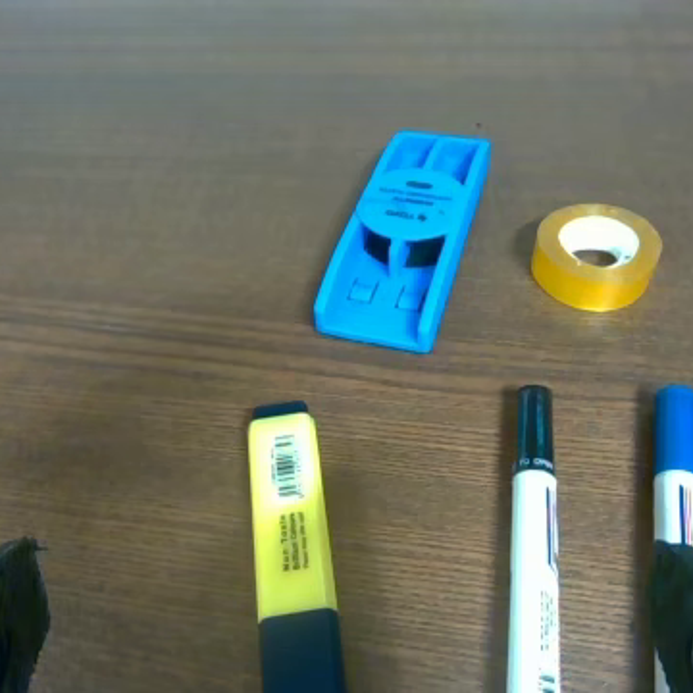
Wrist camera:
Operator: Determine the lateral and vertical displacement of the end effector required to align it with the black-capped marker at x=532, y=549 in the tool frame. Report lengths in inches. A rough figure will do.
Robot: 2 inches to the right; 3 inches down.
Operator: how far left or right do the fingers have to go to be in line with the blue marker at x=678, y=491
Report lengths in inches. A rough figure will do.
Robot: 4 inches to the right.
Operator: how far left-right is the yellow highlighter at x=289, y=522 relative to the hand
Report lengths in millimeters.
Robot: 21 millimeters to the left.
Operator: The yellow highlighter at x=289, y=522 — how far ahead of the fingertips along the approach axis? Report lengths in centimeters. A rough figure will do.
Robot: 9 centimeters.
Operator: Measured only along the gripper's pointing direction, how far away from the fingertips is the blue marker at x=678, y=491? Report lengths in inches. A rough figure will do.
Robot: 4 inches.
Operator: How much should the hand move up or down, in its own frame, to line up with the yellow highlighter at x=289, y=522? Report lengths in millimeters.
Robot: 71 millimeters down.
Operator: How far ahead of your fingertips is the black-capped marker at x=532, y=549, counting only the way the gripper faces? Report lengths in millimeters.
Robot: 85 millimeters.
